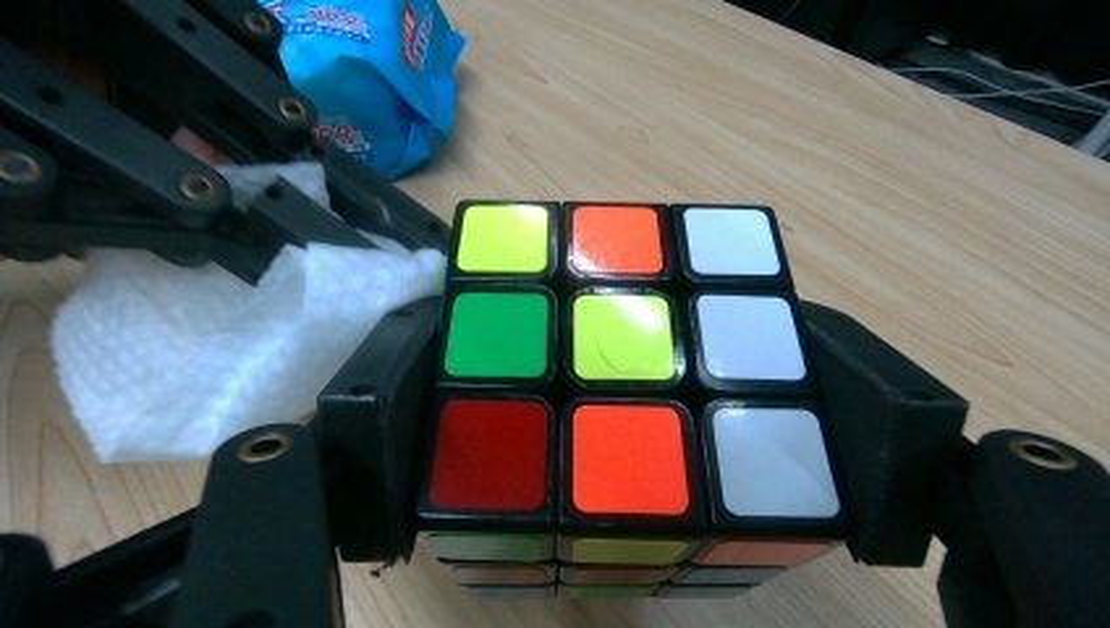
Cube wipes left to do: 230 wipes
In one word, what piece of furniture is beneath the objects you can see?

Table

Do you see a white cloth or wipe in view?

Yes, on the left

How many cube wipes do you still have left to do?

I have 230 wipes left to do.

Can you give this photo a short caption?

Robot gripper holding a puzzle cube

the depth at the puzzle cube located at (616, 346)? Round it.

9 cm

check: width of the puzzle cube located at (616, 346) < 7 cm? Answer yes or no.

yes

